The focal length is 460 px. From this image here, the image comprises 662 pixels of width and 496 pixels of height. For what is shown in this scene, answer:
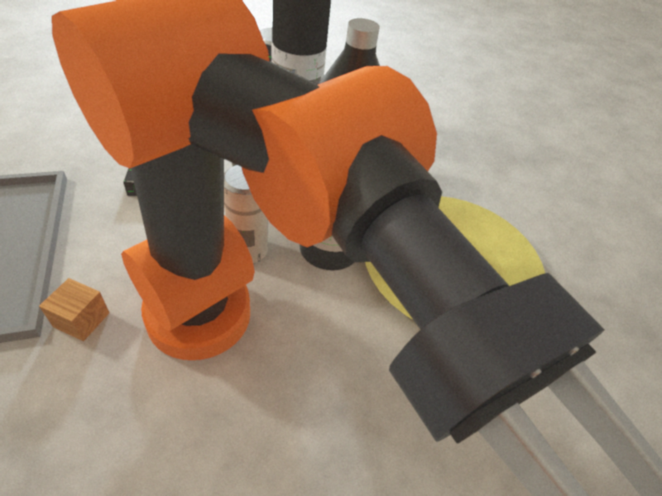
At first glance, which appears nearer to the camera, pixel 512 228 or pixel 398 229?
pixel 398 229

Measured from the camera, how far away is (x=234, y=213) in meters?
0.546

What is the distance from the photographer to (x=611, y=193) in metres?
0.807

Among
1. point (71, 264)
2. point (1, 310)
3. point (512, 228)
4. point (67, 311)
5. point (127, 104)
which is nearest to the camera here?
point (127, 104)

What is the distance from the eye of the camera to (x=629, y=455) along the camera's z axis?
0.214 metres

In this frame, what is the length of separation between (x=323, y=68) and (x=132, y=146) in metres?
0.540

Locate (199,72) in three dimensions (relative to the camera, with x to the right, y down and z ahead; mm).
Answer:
(-78, -104, 270)

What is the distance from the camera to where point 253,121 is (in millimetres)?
277

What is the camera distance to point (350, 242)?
272 mm

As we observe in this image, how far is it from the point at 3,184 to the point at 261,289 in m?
0.416

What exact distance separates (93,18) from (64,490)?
0.407m

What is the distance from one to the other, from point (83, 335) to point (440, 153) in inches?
25.05

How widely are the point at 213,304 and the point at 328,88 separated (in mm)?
295

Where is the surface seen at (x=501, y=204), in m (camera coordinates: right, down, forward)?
(0.281, -0.072, 0.757)

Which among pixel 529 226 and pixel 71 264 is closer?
pixel 71 264

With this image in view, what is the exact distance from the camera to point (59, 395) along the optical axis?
18.84 inches

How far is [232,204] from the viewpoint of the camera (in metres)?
0.536

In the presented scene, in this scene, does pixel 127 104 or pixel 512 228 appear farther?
pixel 512 228

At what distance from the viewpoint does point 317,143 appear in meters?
0.256

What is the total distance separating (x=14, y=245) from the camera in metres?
0.596

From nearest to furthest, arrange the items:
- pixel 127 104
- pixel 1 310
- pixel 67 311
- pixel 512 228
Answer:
pixel 127 104
pixel 67 311
pixel 1 310
pixel 512 228

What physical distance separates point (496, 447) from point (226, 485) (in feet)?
1.066

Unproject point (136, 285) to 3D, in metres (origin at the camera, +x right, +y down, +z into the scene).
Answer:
(-0.205, 0.040, 0.484)
